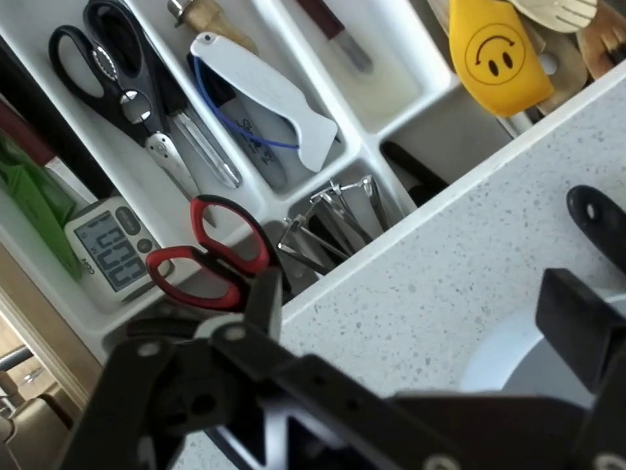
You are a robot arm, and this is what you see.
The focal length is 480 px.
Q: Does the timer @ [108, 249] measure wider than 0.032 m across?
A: Yes.
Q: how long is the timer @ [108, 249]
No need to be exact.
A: 0.09 m.
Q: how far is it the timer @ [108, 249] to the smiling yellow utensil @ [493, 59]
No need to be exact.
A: 0.36 m.
